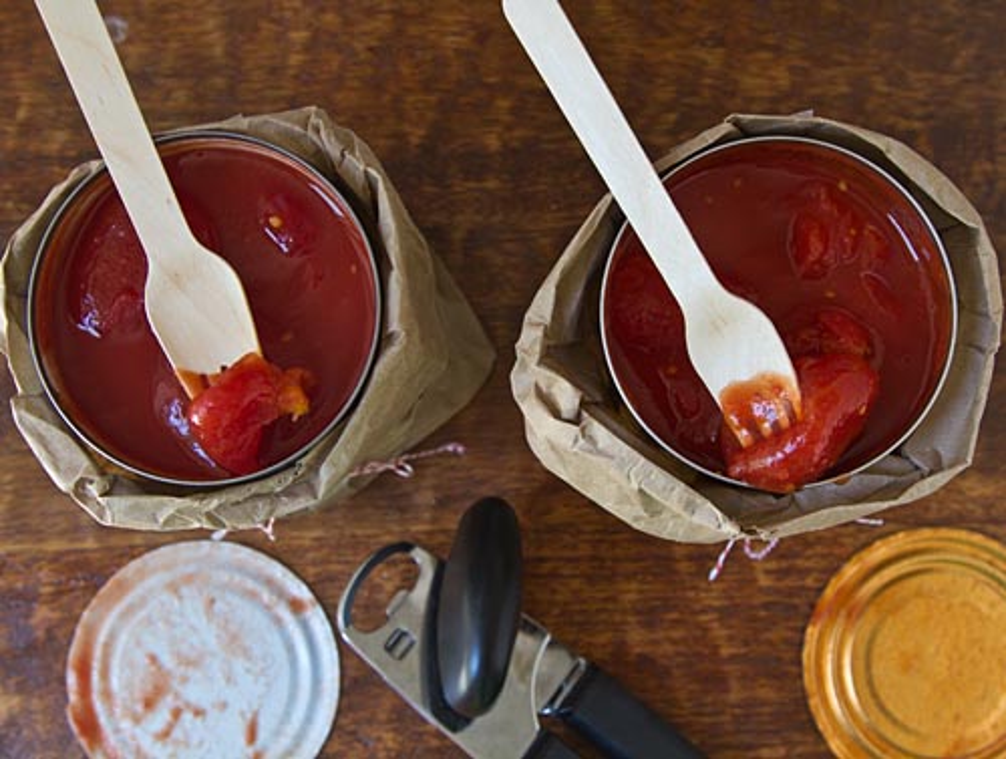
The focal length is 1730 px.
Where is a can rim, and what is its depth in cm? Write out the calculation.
Pixel: (920, 216)
Opposite edges: (606, 365), (948, 260)
Size in the image = sqrt((948 - 606)^2 + (365 - 260)^2) = 358 px
Physical size: about 10.0 cm
Depth = focal length * physical size / size in the image = 1730 * 10.0 / 358 = 48.3 cm
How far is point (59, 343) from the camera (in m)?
0.499
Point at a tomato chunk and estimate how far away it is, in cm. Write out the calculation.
Pixel: (815, 429)
Opposite edges: (749, 484), (870, 365)
Size in the image = sqrt((870 - 749)^2 + (484 - 365)^2) = 170 px
Physical size: about 4.7 cm
Depth = focal length * physical size / size in the image = 1730 * 4.7 / 170 = 47.8 cm
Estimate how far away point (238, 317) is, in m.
0.484
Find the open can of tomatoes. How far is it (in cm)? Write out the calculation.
Pixel: (813, 298)
Opposite edges: (701, 468), (874, 166)
Size in the image = sqrt((874 - 701)^2 + (468 - 166)^2) = 348 px
Physical size: about 10.0 cm
Depth = focal length * physical size / size in the image = 1730 * 10.0 / 348 = 49.7 cm
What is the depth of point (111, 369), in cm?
49.9
